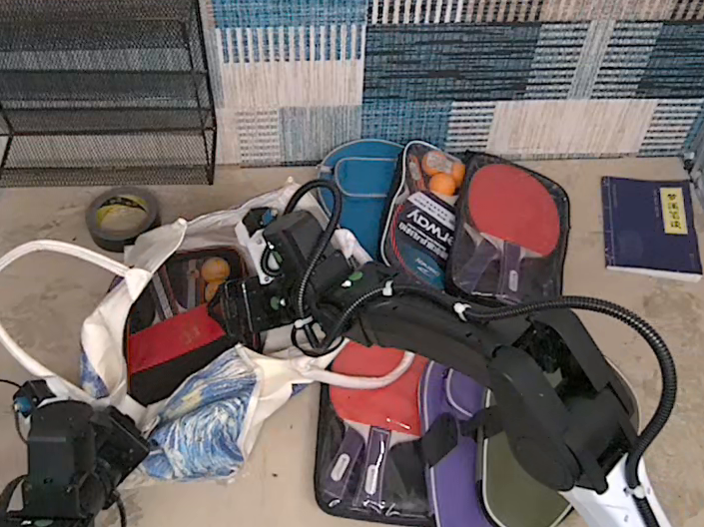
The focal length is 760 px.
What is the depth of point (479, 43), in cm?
110.1
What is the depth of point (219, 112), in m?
1.169
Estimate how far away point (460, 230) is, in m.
1.081
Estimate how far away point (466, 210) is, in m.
1.100
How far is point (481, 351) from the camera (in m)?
0.632
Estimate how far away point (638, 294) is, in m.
1.074
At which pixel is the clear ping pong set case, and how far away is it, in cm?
(420, 221), 108.3 cm
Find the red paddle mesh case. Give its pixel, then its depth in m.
(510, 254), 1.064 m
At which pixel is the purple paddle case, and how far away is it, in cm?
(457, 511), 84.5 cm
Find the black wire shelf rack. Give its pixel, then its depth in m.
(101, 64), 1.118 m
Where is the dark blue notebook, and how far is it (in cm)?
(651, 225), 114.1 cm
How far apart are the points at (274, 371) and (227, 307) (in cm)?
9.4
